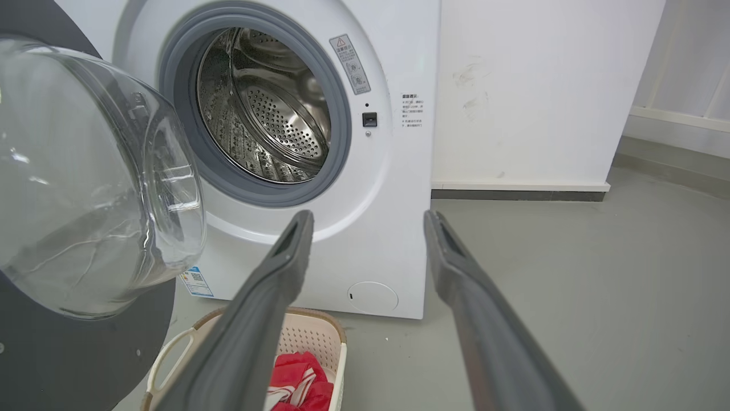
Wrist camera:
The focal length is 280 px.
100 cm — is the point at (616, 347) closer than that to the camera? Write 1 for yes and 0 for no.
1
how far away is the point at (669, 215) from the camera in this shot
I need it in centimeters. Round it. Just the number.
91
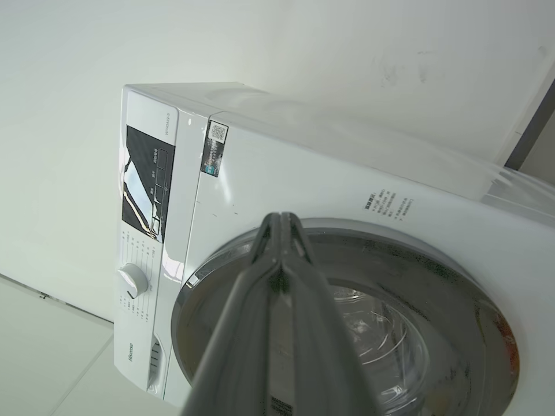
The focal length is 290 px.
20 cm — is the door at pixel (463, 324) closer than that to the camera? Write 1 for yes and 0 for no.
0
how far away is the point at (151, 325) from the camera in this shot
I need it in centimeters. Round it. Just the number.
53
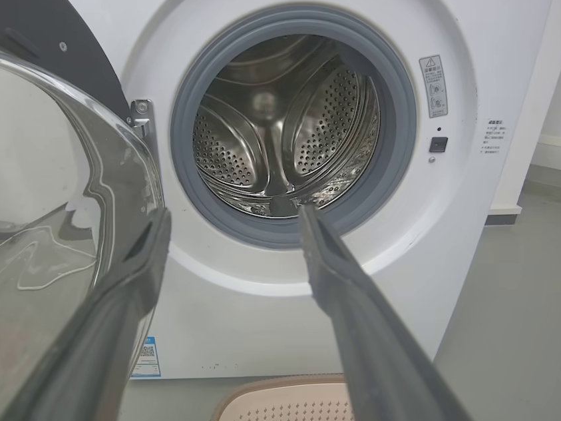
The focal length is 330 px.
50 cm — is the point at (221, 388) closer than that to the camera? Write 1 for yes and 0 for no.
0
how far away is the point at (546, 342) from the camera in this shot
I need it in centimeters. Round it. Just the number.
81
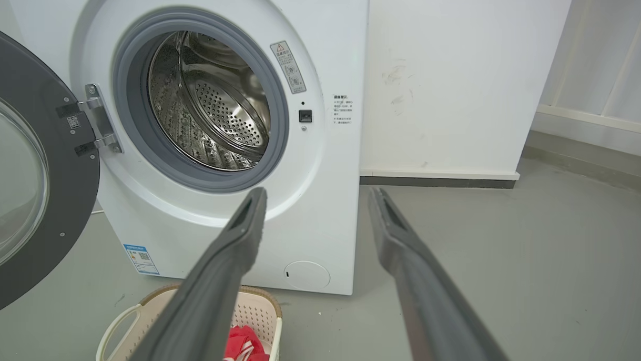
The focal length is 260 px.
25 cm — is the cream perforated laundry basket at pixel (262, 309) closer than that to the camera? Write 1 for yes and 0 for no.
0
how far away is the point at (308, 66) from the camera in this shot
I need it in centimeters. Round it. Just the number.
41
